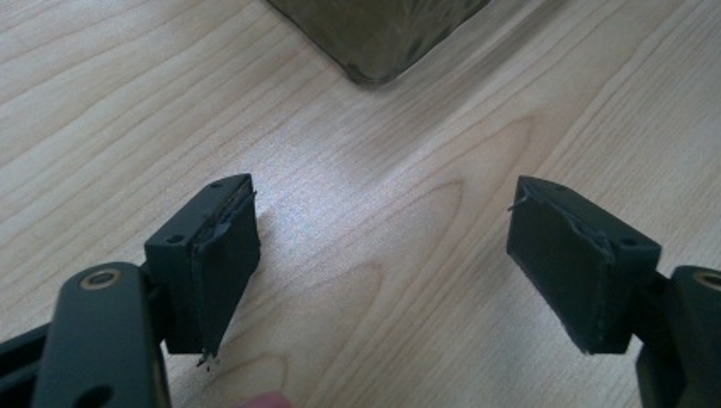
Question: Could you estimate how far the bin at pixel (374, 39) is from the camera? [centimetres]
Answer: Depth: 12 centimetres.

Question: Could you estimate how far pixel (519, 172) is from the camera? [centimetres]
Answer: Depth: 13 centimetres.

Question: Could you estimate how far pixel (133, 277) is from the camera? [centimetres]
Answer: Depth: 7 centimetres.

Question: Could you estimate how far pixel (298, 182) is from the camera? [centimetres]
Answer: Depth: 12 centimetres.

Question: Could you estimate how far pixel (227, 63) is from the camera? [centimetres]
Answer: Depth: 13 centimetres.

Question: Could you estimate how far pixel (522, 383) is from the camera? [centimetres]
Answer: Depth: 11 centimetres.

